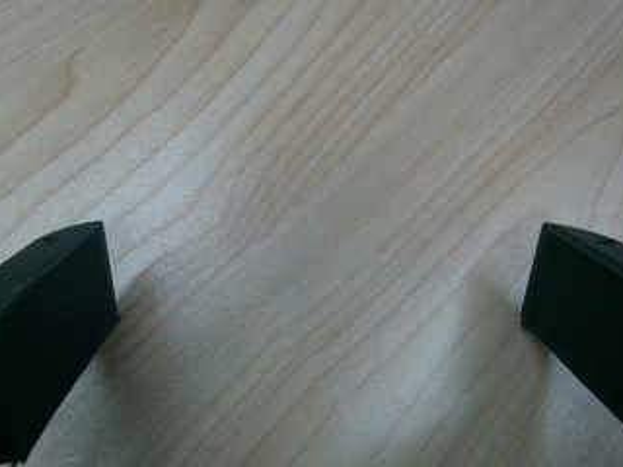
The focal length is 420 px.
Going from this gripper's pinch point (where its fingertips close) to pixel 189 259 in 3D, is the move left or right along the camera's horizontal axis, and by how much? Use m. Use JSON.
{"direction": "left", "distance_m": 0.032}

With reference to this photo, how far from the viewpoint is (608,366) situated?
72 millimetres

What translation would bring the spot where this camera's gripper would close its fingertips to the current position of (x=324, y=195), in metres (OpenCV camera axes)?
(0.001, -0.012, -0.001)

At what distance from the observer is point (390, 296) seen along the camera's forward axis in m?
0.101

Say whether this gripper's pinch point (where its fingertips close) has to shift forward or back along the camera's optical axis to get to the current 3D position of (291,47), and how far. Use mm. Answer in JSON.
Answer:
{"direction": "forward", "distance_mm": 20}

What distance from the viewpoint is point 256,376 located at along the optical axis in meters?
0.092

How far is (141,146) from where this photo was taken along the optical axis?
0.114 metres

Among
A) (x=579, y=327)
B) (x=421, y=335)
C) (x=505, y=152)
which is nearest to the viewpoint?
(x=579, y=327)

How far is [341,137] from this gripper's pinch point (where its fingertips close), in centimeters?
3.0

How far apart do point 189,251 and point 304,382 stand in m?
0.041

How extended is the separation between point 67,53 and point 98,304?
93mm

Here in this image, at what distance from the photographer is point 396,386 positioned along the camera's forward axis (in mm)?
93

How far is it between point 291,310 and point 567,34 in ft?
0.416

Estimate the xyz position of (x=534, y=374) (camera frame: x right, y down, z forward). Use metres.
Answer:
(0.049, 0.031, 0.096)

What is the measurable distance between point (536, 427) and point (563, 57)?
11.0 centimetres

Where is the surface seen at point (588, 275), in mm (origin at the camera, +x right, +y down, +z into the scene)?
(47, 7, 74)

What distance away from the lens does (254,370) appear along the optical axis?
0.303 ft

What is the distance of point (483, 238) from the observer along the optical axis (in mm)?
109

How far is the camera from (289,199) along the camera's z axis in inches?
4.34

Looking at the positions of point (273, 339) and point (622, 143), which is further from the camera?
point (622, 143)

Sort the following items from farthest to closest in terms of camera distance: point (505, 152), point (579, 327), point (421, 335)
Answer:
1. point (505, 152)
2. point (421, 335)
3. point (579, 327)

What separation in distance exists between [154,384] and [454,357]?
67mm

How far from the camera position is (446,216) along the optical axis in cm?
11.1

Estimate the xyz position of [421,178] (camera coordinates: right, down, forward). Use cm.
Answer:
(2.9, -1.5, 11.5)

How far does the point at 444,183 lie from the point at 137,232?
3.19 inches

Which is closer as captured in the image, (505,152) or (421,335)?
(421,335)
